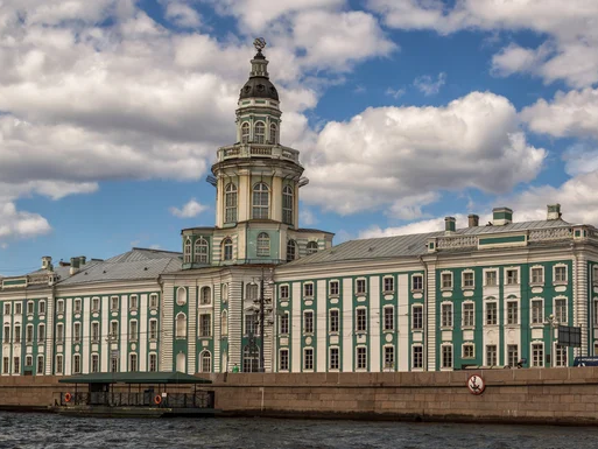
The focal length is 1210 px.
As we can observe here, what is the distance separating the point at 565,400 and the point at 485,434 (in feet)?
21.3

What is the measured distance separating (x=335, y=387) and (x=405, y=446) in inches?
795

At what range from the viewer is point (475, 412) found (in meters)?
69.2

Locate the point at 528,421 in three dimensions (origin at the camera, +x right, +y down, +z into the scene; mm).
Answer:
(12656, 10858, 66583)

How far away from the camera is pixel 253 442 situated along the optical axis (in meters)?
59.7

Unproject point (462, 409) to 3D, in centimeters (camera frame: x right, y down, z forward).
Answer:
(943, 1071, 6984)

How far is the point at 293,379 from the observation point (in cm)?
7881

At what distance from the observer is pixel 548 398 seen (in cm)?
6620

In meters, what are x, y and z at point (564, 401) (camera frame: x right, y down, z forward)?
(14.40, 9.60, 65.45)

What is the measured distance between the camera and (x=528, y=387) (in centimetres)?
6714

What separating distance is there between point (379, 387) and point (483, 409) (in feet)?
26.0

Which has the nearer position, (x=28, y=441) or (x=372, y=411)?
(x=28, y=441)

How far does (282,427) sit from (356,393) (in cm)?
767

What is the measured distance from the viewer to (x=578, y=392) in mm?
64887

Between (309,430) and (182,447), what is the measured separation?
10.2m

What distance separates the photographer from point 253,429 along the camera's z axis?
2680 inches

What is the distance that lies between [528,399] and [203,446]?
19.5 meters

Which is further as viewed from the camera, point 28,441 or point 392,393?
point 392,393

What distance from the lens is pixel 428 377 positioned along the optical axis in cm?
7172

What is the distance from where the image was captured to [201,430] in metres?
68.0
